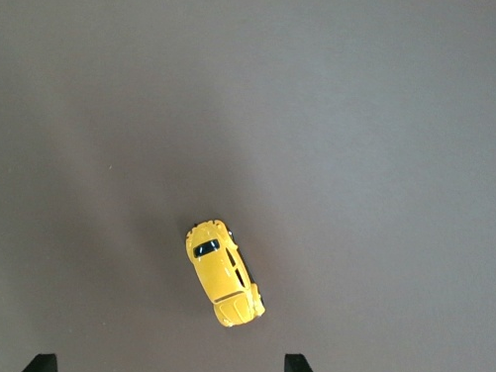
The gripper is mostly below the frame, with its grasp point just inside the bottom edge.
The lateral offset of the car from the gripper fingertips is four centimetres to the right.
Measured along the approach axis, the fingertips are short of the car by eighteen centimetres.
